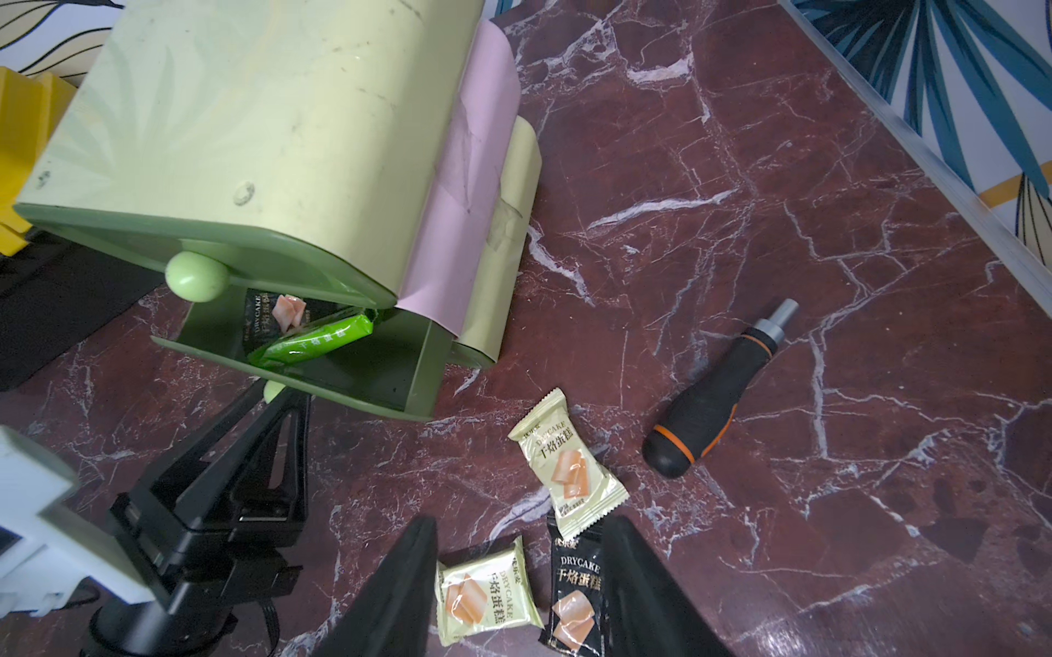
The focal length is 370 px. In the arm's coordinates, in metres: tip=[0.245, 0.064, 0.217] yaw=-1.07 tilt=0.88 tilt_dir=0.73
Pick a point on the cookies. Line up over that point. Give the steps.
Cookies: at (569, 465)
Going straight down, the gripper lands at: (588, 503)
Offset right in the picture ≈ -0.012 m
Offset up in the picture ≈ 0.024 m
Picture right, in the arm's axes = (cos(yaw), sin(yaw)) = (cos(-1.07), sin(-1.07)) = (0.480, -0.877)
Picture up, in the arm's axes = (-sin(yaw), cos(yaw)) = (0.877, 0.480)
Move = offset right × picture right + offset up × picture up = -0.012 × (0.480, -0.877) + 0.024 × (0.877, 0.480) = (0.015, 0.022) m
Target = tip + move = (0.245, 0.064) + (0.015, 0.022) = (0.260, 0.086) m
Distance to move = √(0.015² + 0.022²) = 0.027 m
Lined up to begin with (within 0.02 m)? 0.027 ≥ 0.02, so no
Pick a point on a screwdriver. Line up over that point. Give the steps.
Screwdriver: at (701, 410)
Going straight down, the gripper lands at: (588, 503)
Offset right in the picture ≈ 0.080 m
Offset up in the picture ≈ 0.055 m
Picture right, in the arm's axes = (cos(yaw), sin(yaw)) = (cos(-1.07), sin(-1.07)) = (0.480, -0.877)
Picture up, in the arm's axes = (-sin(yaw), cos(yaw)) = (0.877, 0.480)
Move = offset right × picture right + offset up × picture up = 0.080 × (0.480, -0.877) + 0.055 × (0.877, 0.480) = (0.087, -0.044) m
Target = tip + move = (0.245, 0.064) + (0.087, -0.044) = (0.332, 0.020) m
Distance to move = √(0.087² + (-0.044)²) = 0.097 m
Lined up to begin with (within 0.02 m)? 0.097 ≥ 0.02, so no
